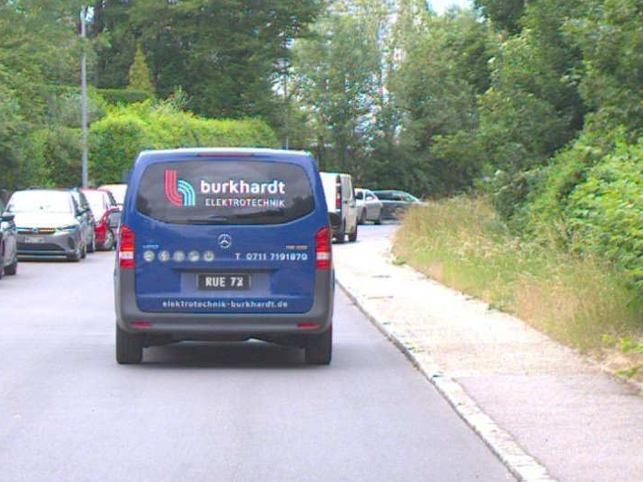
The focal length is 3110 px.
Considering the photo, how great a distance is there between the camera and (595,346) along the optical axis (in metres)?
28.2

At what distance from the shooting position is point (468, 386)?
2376 centimetres

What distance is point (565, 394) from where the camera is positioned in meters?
22.3

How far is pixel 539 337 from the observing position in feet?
100

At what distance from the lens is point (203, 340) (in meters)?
25.8

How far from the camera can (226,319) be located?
2543cm

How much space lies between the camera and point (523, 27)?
71289 mm

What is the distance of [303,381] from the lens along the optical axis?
81.6 ft
